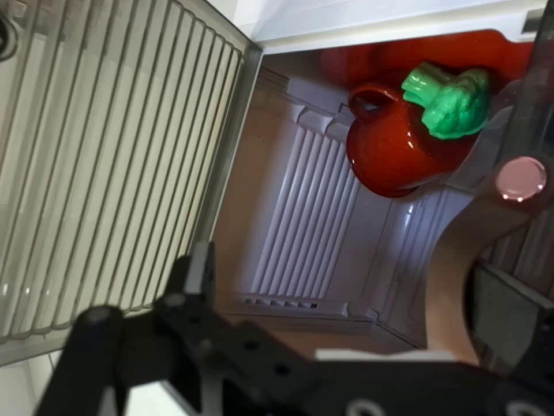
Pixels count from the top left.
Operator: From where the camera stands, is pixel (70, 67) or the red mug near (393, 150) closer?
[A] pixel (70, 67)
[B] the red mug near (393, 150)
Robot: A
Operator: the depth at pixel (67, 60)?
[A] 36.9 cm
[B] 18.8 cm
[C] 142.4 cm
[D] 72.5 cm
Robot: B
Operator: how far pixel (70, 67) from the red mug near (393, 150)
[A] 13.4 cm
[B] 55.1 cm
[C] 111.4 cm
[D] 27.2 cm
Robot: D
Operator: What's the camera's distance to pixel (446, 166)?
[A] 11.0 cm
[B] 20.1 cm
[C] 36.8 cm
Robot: C
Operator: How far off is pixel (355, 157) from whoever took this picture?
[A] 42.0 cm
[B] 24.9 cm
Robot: A
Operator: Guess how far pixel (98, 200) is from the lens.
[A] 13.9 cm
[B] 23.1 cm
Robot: B
